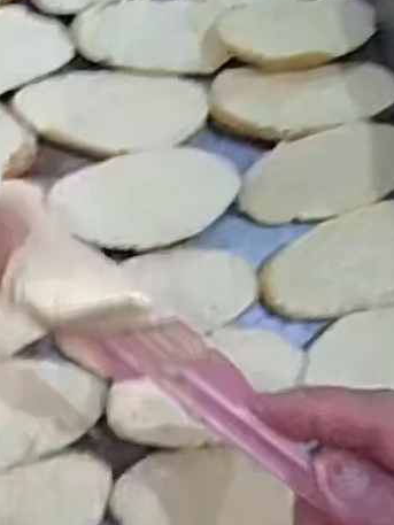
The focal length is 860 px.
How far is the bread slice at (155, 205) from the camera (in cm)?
39.8
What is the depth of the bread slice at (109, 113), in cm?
41.2
